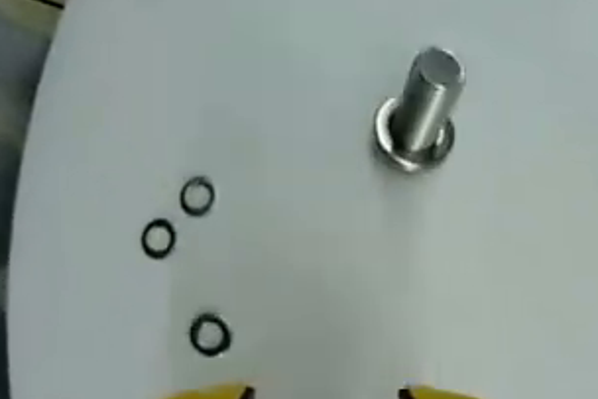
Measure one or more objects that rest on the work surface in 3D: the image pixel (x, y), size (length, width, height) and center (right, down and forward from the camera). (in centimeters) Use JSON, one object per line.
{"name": "silver metal bolt", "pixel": [414, 130], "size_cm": [3.5, 2.4, 6.5], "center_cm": [4.6, -2.9, 15.6]}

